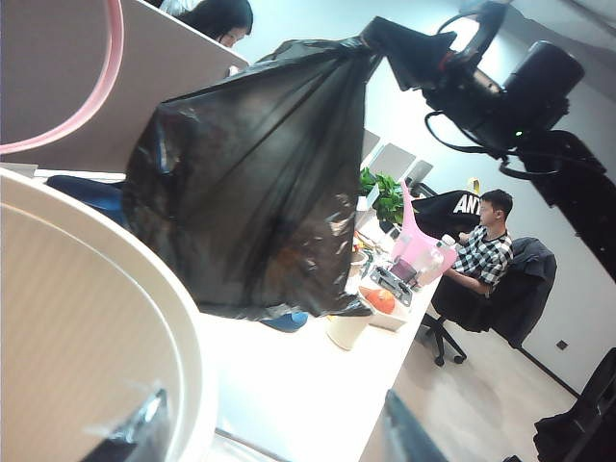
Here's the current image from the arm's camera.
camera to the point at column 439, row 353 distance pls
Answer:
Estimated at 317.8cm.
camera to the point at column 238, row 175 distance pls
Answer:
Estimated at 44.9cm.
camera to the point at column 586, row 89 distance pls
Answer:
Estimated at 409.2cm.
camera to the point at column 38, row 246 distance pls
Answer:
Estimated at 28.6cm.
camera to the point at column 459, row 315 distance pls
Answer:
Estimated at 309.2cm.
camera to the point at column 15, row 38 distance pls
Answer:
Estimated at 56.4cm.
